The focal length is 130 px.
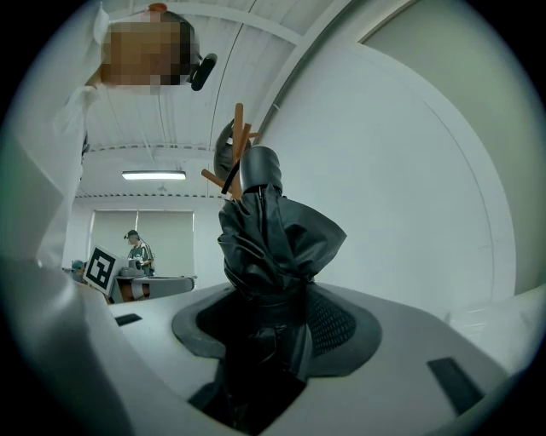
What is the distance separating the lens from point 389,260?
0.400 m

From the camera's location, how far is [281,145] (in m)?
1.194

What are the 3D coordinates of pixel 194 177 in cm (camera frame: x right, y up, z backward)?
(-181.3, 92.1, -260.1)

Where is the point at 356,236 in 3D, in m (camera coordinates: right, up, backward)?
(0.384, -0.087, -0.545)

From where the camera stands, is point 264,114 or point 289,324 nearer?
point 289,324

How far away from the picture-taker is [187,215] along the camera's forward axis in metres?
3.322

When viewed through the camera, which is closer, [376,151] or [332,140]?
[376,151]

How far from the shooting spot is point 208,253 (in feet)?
10.775

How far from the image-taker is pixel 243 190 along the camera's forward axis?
0.358 ft

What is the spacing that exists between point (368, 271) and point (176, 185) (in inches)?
148.78

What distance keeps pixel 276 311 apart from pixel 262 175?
0.373 ft

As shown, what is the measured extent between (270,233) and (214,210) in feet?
12.984

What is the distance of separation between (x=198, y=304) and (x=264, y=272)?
47mm

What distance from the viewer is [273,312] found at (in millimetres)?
91

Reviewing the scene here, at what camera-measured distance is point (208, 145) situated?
6.078ft

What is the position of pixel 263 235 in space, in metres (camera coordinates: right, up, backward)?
(-0.008, -0.013, -0.091)

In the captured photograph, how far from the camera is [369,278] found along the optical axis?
1.516 ft

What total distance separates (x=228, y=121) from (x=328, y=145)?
5.182ft

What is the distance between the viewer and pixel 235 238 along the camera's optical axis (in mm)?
83

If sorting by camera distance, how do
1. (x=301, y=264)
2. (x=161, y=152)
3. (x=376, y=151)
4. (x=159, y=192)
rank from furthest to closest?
1. (x=159, y=192)
2. (x=161, y=152)
3. (x=376, y=151)
4. (x=301, y=264)

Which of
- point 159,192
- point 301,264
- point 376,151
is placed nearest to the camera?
point 301,264

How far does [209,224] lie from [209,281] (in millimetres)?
1599

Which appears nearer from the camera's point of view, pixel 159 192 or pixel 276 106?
pixel 276 106

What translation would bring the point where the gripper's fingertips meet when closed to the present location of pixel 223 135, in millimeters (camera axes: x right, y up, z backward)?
(-171, 338, -279)

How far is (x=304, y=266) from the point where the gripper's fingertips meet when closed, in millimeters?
37

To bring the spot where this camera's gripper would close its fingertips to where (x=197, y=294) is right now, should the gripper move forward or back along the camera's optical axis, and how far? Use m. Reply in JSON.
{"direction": "back", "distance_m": 0.031}

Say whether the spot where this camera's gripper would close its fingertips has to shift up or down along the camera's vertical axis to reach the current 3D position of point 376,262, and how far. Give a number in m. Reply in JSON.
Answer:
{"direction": "down", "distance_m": 0.138}
